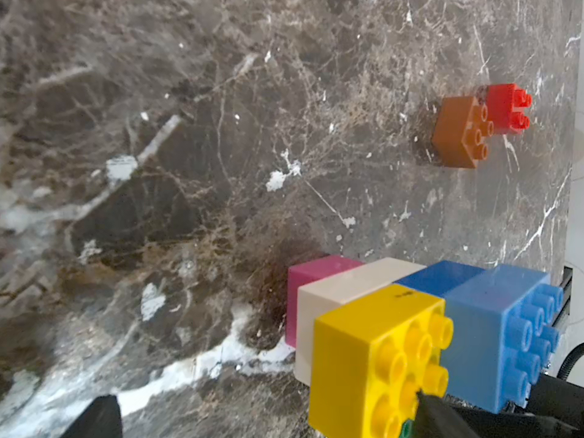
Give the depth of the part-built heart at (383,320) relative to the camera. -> 0.124 metres.
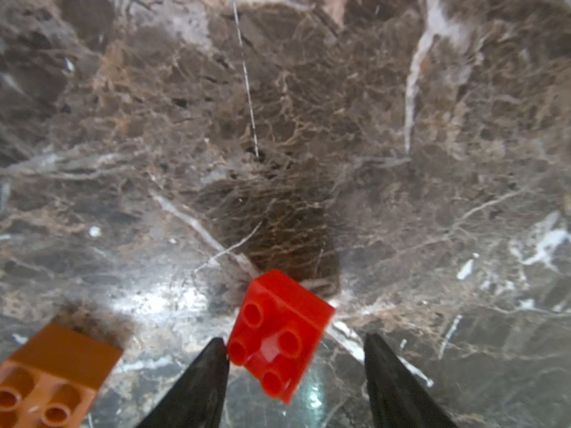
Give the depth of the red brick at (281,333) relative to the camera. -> 0.086 metres.
